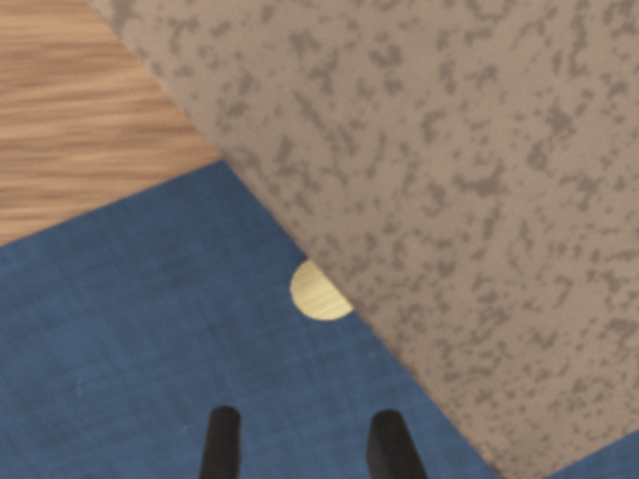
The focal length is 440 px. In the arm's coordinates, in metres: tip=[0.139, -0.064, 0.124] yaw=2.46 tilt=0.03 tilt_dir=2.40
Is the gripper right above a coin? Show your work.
Coin: at (316, 294)
Going straight down, the gripper lands at: (291, 346)
Gap right in the image: about 0.006 m
Gap up in the image: about 0.019 m
Image right, in the arm's axes = (cos(yaw), sin(yaw)) = (cos(2.46), sin(2.46)) = (-0.777, 0.630)
Image up, in the arm's axes = (-sin(yaw), cos(yaw)) = (-0.630, -0.777)
Move = gap right * image right + gap up * image up = 0.006 * (-0.777, 0.630) + 0.019 * (-0.630, -0.777) = (-0.017, -0.011) m
New position = tip + move = (0.139, -0.064) + (-0.017, -0.011) = (0.122, -0.075) m
Length of the move = sqrt((-0.017)^2 + (-0.011)^2) = 0.02025 m
Lined up (within 0.02 m)? 0.02025 >= 0.02, so no
